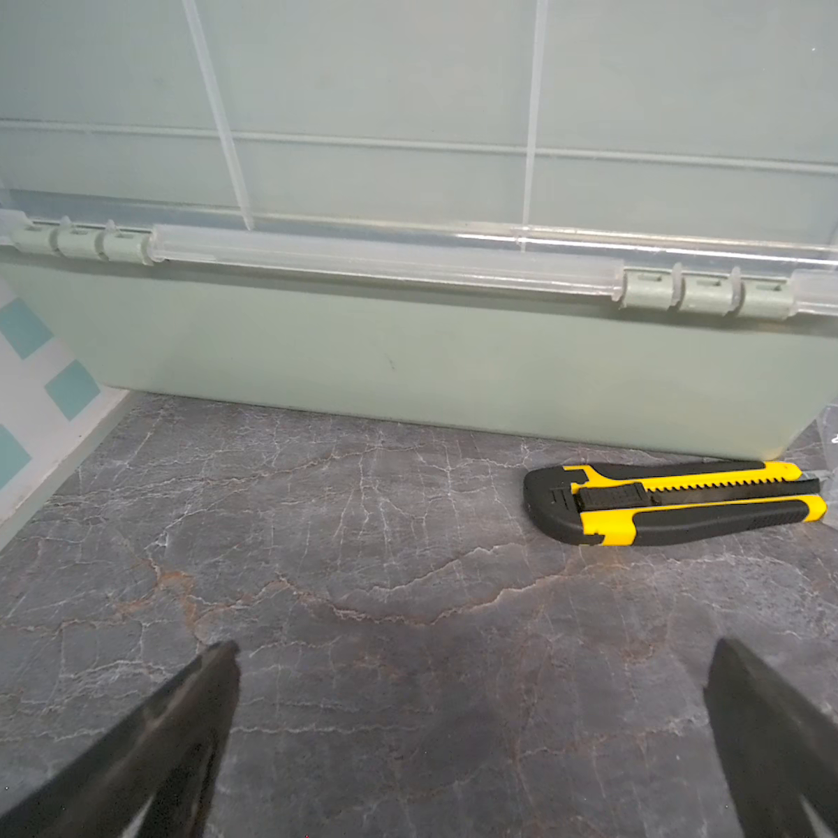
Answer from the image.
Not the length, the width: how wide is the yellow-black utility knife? 3.8 centimetres
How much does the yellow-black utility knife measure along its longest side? 14.3 centimetres
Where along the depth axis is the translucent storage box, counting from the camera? 16.3 centimetres
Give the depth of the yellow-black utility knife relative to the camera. 21.3 centimetres
